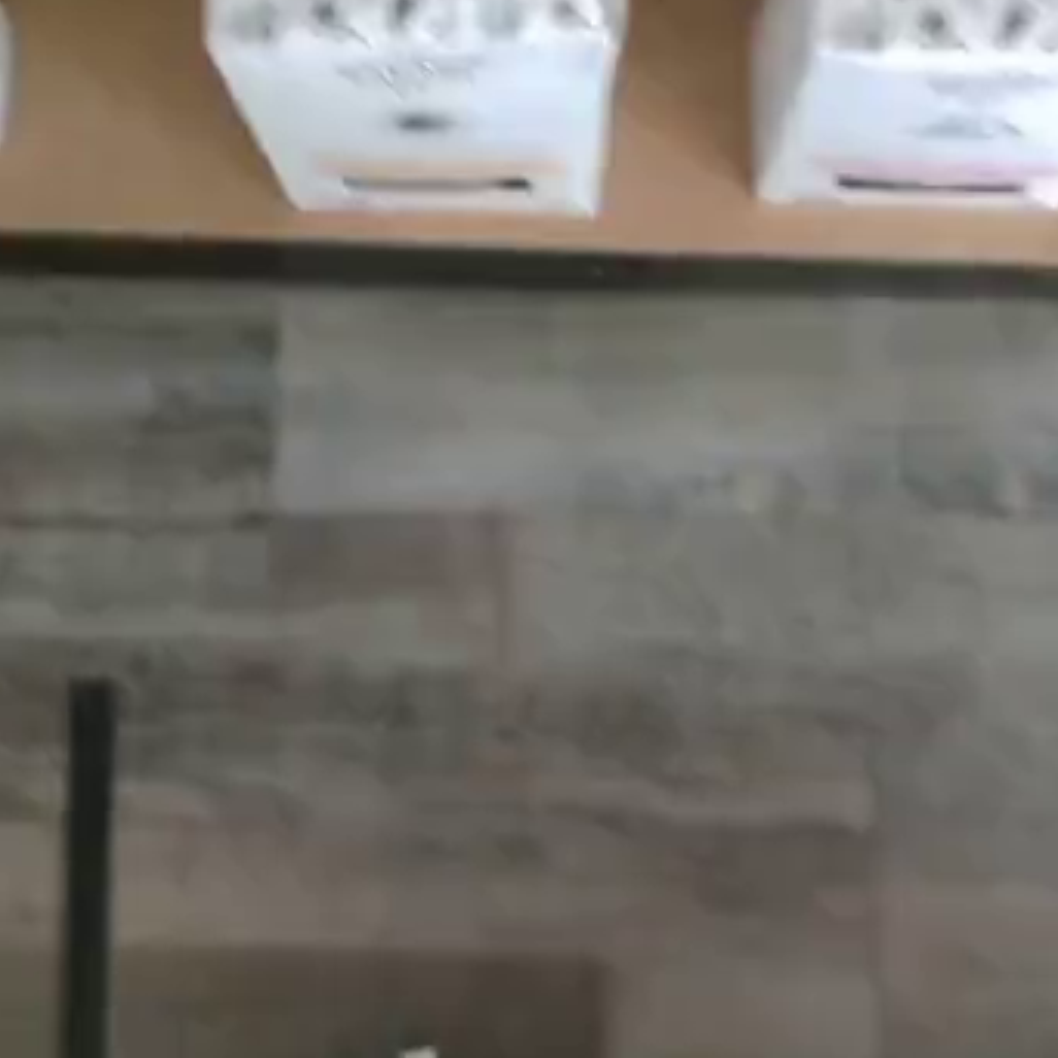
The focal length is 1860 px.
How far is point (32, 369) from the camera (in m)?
0.80
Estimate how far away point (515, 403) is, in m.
0.79
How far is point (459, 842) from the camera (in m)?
0.75
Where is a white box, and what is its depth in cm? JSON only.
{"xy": [416, 13], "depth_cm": 55.4}
